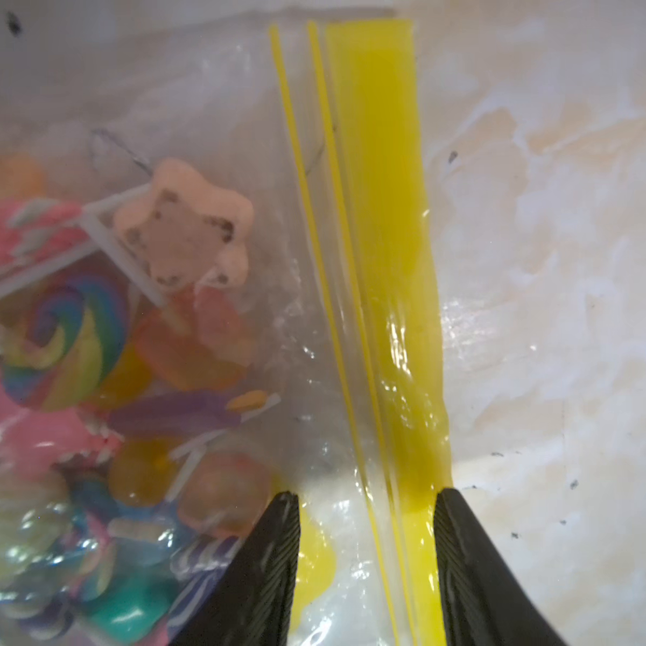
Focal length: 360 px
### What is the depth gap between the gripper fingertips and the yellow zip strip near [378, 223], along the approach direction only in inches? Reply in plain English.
The axial distance from the jaws to the yellow zip strip near [378, 223] is 0.8 in.

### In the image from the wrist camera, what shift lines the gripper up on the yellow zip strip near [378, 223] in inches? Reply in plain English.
The planar move that aligns the end effector with the yellow zip strip near [378, 223] is 0.2 in to the right and 2.7 in up.

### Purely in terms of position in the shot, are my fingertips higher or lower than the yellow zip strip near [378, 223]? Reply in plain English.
The fingertips are lower in the shot.

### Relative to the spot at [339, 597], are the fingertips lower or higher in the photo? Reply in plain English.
In the photo, the fingertips appear higher than the spot at [339, 597].

